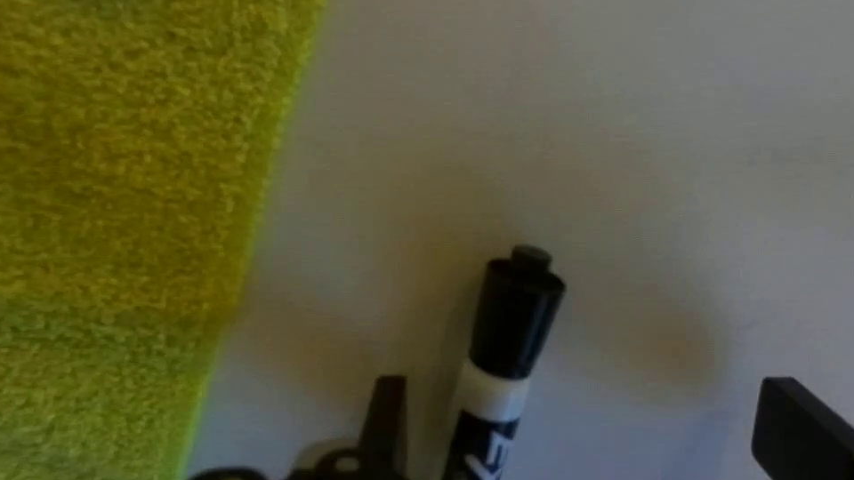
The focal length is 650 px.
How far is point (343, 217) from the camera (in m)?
0.15
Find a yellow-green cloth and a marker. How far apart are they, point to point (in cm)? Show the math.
Yellow-green cloth: at (88, 97), depth ≈ 13.6 cm
Marker: at (523, 288), depth ≈ 14.6 cm
Offset in the image plane ≈ 10.0 cm
Depth offset = 14.6 - 13.6 = 1.0 cm
Total distance = sqrt(offset in the image plane^2 + depth offset^2) = sqrt(10.0^2 + 1.0^2) = 10.0 cm
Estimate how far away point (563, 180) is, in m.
0.15
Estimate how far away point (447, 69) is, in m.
0.14
